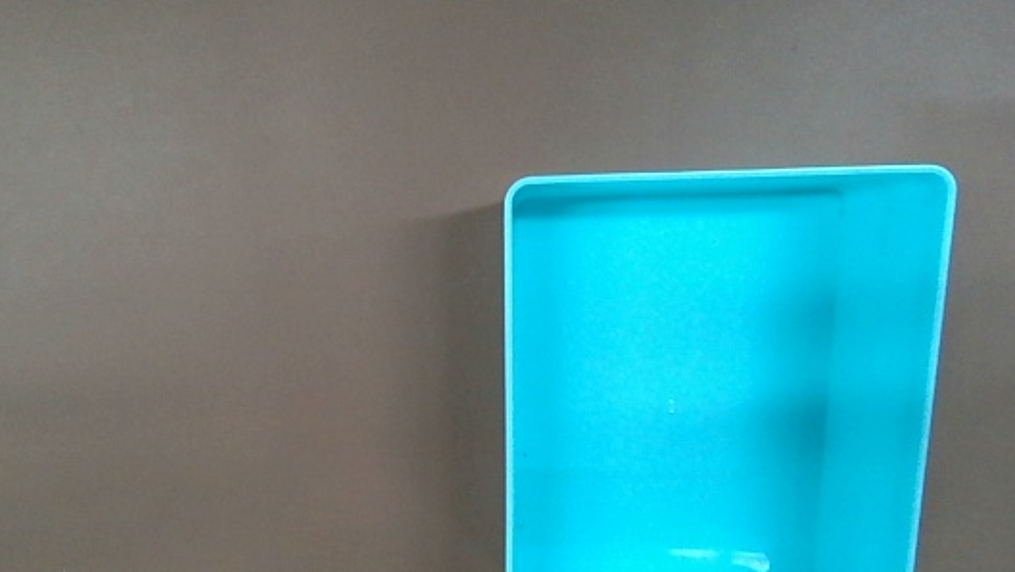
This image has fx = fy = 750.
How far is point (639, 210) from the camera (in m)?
0.507
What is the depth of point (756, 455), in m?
0.527
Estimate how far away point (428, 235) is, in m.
0.523
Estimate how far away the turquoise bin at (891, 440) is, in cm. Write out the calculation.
True span ≈ 25.6 cm
Edges: (507, 431), (929, 431)
Span in the image = 929 − 507 = 422 px
Distance = focal length × true span ÷ span in the image = 750 × 25.6 ÷ 422 = 45.5 cm
